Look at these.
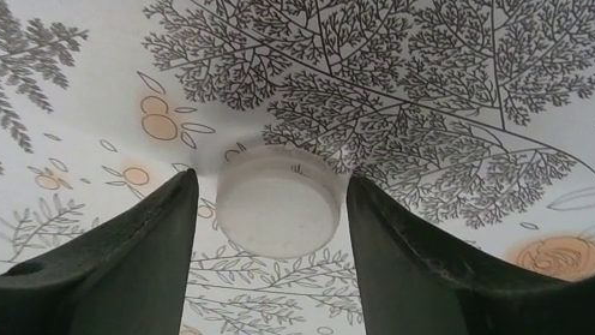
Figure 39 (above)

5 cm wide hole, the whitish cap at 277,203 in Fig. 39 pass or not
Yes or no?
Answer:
Yes.
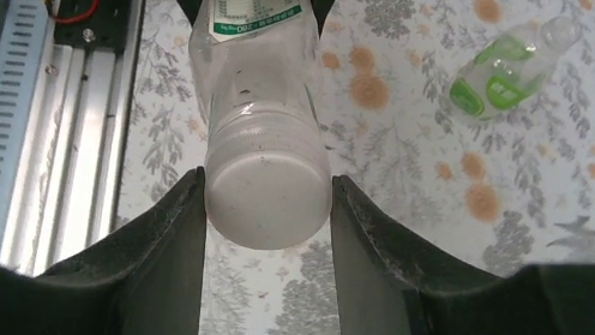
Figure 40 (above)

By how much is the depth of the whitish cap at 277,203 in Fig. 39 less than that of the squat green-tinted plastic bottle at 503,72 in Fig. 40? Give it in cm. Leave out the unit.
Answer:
31.7
